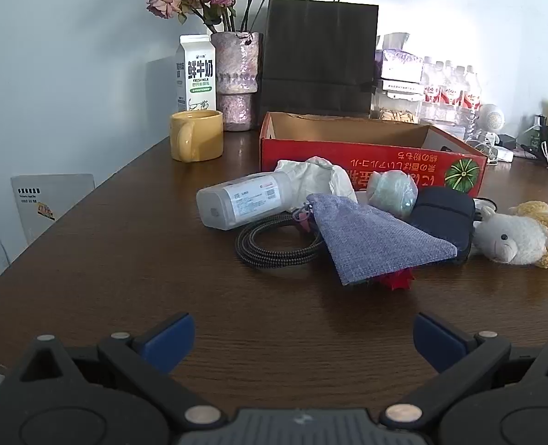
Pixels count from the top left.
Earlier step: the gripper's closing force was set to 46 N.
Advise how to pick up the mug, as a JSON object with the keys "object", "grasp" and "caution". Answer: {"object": "yellow mug", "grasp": "grip the handle or the sides firmly", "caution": "keep it upright in case it holds liquid"}
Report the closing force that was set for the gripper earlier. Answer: The gripper's closing force was set to 46 N.
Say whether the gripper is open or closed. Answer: The gripper is open, with its two fingers wide apart.
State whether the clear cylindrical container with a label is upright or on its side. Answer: Lying on its side
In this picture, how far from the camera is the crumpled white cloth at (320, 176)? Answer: 16 inches
